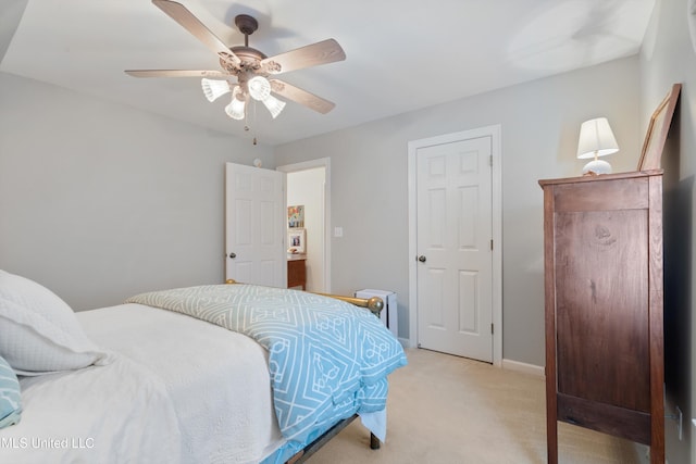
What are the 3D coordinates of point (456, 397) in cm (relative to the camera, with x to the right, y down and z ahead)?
(75, 114, 229)

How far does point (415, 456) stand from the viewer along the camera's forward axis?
5.49ft

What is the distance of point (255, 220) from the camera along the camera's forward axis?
3.98m

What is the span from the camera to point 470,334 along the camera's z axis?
298cm

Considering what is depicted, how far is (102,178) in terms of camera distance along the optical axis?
2.95 meters

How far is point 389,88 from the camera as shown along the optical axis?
9.07 ft

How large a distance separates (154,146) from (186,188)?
497 millimetres

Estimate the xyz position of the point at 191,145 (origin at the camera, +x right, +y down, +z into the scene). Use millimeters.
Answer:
(-1686, -940, 3572)

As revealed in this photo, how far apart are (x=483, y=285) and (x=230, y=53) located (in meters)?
2.57

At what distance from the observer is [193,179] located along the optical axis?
3574 millimetres

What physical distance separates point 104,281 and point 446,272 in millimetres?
3096

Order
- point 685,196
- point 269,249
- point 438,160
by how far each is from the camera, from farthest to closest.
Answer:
point 269,249
point 438,160
point 685,196

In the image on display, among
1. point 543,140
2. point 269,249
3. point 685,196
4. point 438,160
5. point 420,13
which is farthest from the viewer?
point 269,249

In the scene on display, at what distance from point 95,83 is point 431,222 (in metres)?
3.08

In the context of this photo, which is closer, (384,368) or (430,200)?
(384,368)

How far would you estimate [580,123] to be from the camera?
2463 mm

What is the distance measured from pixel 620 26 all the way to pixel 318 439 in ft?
9.17

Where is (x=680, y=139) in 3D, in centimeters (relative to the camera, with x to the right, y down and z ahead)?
(143, -40, 142)

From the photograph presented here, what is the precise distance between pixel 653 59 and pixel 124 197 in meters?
4.04

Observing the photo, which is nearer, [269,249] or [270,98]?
[270,98]

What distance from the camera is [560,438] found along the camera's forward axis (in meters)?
1.84

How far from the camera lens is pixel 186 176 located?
139 inches

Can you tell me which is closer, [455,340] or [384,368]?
[384,368]
